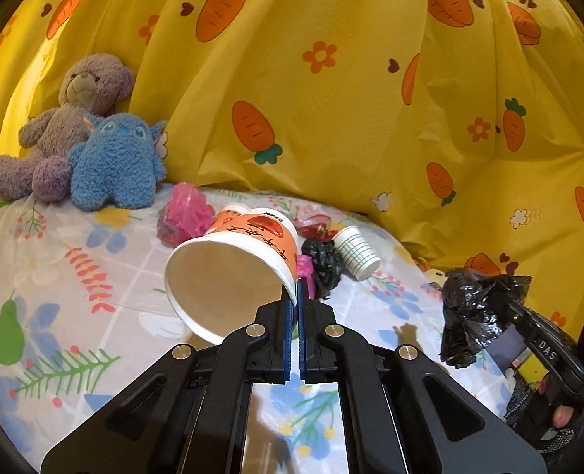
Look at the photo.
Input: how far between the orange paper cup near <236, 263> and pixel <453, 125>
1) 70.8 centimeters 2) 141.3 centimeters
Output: 1
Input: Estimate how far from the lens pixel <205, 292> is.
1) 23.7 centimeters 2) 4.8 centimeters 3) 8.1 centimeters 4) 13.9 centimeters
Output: 4
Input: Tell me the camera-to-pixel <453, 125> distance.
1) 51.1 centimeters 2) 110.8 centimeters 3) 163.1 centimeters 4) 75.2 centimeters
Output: 1
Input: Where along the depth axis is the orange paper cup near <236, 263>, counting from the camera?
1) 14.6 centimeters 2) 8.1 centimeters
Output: 1
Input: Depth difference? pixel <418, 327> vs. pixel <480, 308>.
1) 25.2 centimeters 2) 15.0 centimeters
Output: 2
